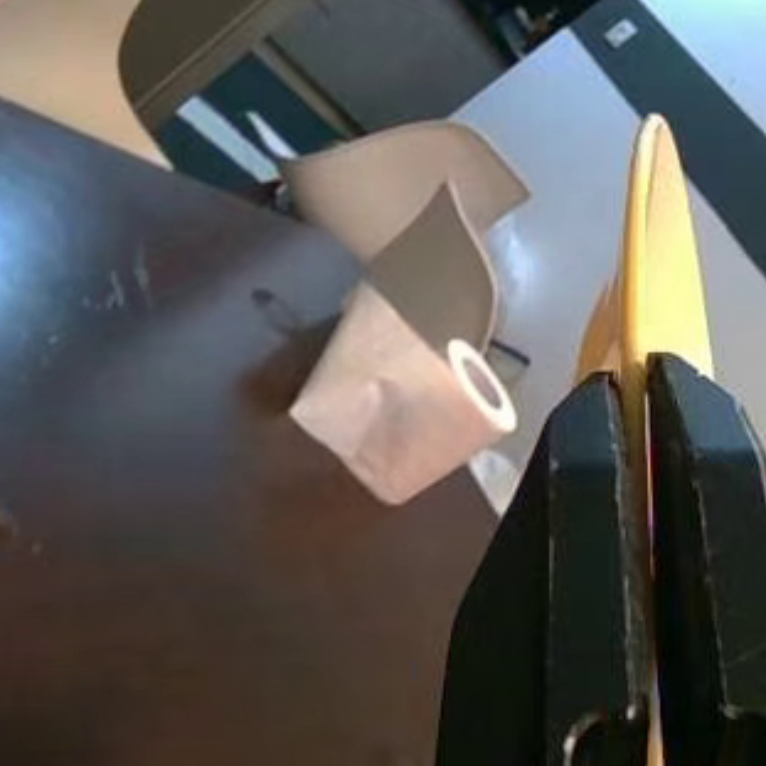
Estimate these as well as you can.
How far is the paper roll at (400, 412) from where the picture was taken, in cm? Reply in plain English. In this image, the depth of the paper roll at (400, 412) is roughly 62.8 centimeters.
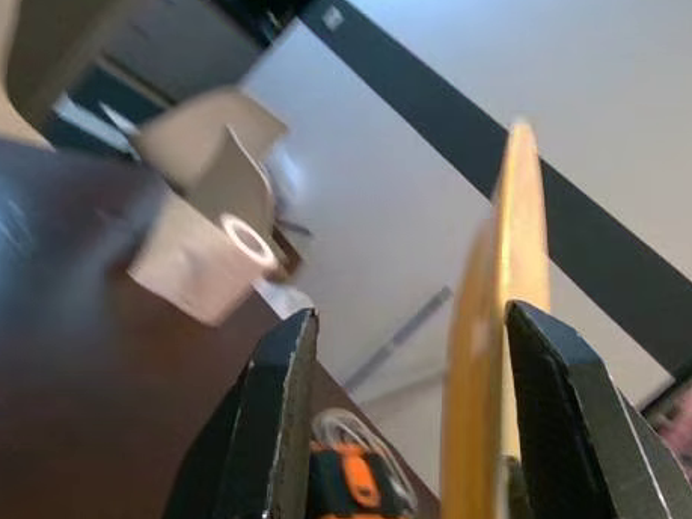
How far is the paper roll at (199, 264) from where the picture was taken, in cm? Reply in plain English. In this image, the depth of the paper roll at (199, 264) is roughly 62.0 centimeters.
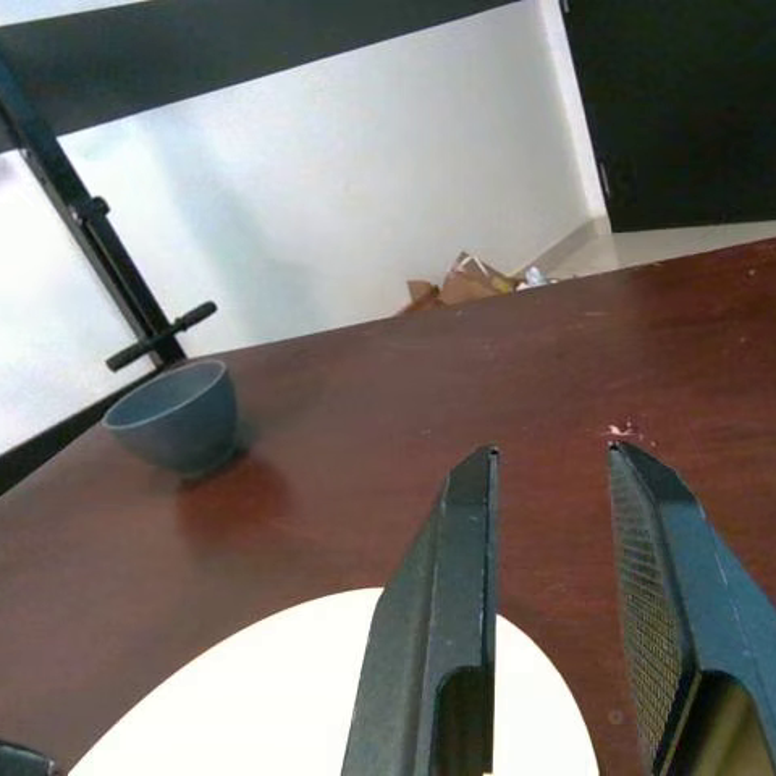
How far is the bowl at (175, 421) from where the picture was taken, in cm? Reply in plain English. In this image, the depth of the bowl at (175, 421) is roughly 46.6 centimeters.
